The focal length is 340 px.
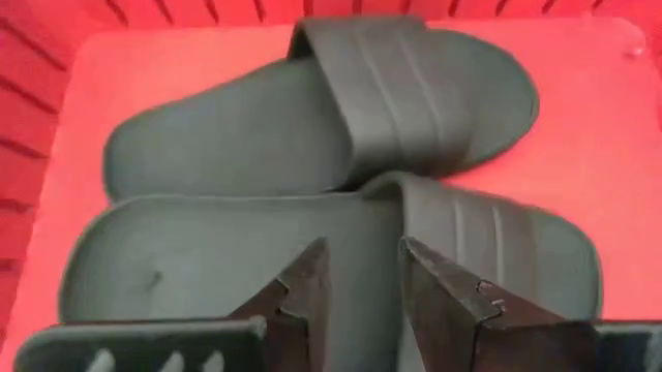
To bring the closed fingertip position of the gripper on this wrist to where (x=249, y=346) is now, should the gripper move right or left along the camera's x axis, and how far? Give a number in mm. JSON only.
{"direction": "left", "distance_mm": 19}

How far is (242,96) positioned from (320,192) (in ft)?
0.244

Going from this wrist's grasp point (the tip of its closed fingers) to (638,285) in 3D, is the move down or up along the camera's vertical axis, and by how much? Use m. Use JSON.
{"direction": "down", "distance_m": 0.031}

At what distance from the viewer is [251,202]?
0.572 feet

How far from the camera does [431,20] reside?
22.9 cm

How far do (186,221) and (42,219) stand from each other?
0.323 ft

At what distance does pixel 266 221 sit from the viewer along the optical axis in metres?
0.171

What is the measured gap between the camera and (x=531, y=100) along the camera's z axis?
0.613 ft

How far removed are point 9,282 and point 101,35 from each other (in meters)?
0.164

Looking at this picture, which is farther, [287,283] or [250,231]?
[250,231]

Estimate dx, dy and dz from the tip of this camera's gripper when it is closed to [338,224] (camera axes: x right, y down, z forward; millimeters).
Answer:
(-8, -2, 59)

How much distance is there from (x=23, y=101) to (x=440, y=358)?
0.254 metres

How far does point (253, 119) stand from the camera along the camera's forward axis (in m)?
0.191

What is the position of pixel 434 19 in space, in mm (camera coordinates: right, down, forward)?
(69, -118, 228)

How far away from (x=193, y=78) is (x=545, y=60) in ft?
0.757

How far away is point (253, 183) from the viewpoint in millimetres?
183

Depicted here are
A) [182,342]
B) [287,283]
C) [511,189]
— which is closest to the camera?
[182,342]

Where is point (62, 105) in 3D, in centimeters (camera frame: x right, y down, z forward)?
(-17.6, -5.5, 21.4)

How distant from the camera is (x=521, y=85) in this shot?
0.189 meters

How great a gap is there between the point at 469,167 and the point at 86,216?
0.222m

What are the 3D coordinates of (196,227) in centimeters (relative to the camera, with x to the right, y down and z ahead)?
(-6.9, 1.9, 16.8)

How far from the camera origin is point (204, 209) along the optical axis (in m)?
0.171

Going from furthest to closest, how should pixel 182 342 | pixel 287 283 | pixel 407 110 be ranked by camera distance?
pixel 407 110, pixel 287 283, pixel 182 342

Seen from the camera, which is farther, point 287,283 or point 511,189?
point 511,189

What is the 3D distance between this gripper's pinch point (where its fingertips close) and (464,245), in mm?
46

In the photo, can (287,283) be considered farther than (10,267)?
No

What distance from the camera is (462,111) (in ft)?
0.527
